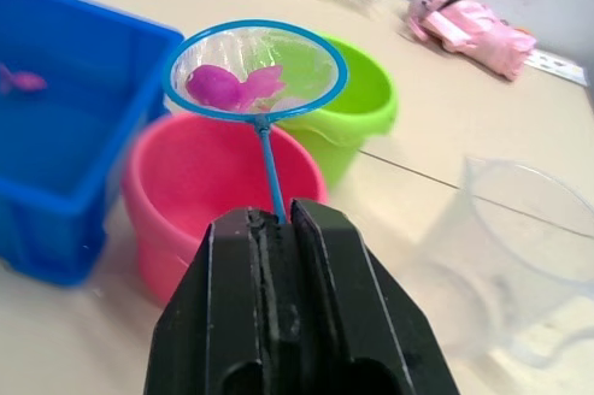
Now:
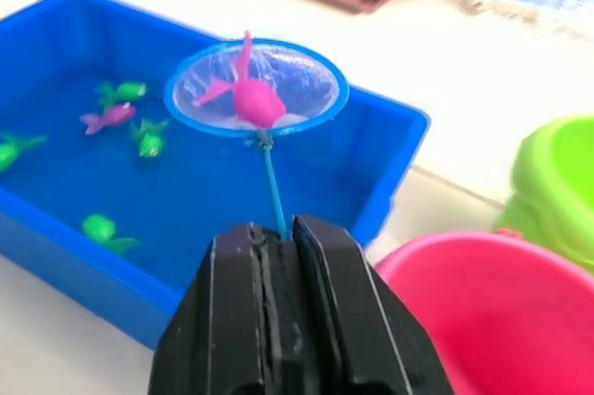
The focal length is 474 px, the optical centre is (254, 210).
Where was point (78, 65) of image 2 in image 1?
out of view
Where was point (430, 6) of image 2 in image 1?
out of view
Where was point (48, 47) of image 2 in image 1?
out of view
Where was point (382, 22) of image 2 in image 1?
out of view
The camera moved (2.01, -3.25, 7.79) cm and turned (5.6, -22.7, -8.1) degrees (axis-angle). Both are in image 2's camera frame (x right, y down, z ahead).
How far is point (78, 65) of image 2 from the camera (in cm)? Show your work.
In image 1: out of view, so can't triangulate
Estimated depth ~ 37.2 cm
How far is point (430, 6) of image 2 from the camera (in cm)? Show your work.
In image 1: out of view, so can't triangulate
Estimated depth ~ 55.5 cm
